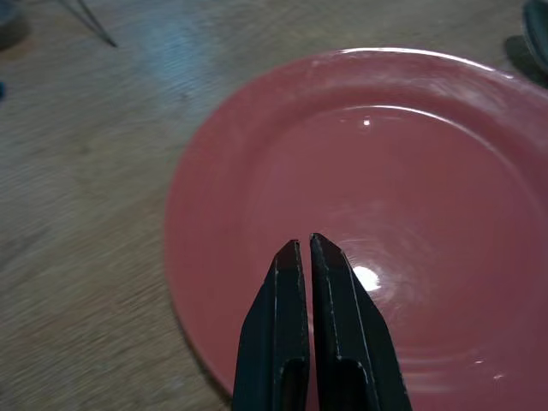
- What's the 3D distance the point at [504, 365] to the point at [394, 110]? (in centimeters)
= 13.8
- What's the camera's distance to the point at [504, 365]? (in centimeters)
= 12.9
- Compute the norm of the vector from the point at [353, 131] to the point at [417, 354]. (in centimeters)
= 11.9
